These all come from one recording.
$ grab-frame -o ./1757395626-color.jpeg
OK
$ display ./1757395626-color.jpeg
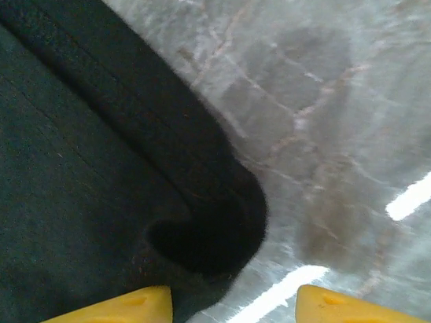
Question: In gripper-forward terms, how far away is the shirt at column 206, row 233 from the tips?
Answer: 0.7 in along the approach axis.

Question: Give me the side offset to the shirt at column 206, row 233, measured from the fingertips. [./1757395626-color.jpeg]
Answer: About 0.4 in to the left, I think.

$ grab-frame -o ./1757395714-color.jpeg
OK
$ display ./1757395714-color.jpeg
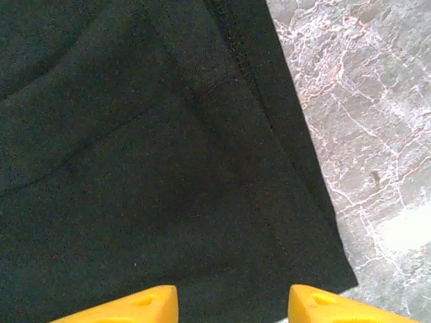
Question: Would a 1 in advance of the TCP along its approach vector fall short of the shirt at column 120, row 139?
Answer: yes

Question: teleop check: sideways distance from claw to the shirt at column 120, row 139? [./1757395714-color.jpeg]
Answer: It's 1.9 in to the left.

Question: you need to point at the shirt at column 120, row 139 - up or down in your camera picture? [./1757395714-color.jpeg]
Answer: The gripper should go up.

